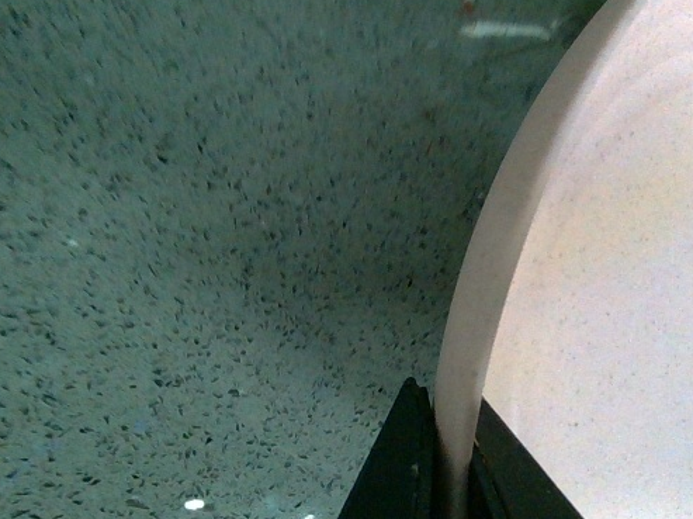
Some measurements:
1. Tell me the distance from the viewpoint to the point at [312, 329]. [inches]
about 7.3 inches
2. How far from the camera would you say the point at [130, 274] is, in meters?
about 0.163 meters
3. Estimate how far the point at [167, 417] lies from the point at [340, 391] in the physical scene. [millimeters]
about 56 millimeters
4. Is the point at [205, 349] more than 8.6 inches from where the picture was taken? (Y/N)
N
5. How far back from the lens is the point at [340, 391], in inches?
about 7.5 inches
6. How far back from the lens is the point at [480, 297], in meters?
about 0.076 meters
